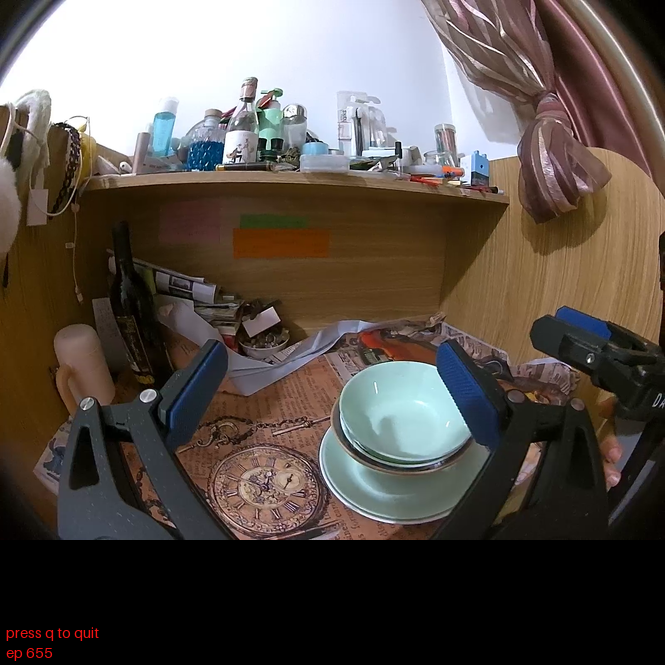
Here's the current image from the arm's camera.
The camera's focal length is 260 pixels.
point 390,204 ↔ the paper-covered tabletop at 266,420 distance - 49.7 centimeters.
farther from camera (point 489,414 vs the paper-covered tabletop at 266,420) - The paper-covered tabletop at 266,420.
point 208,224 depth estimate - 47.4 centimeters.
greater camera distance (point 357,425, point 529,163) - Point 529,163.
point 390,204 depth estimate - 56.4 centimeters.
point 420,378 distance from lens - 25.0 centimeters.
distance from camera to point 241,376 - 37.3 centimeters.
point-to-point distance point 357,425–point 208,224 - 45.2 centimeters.
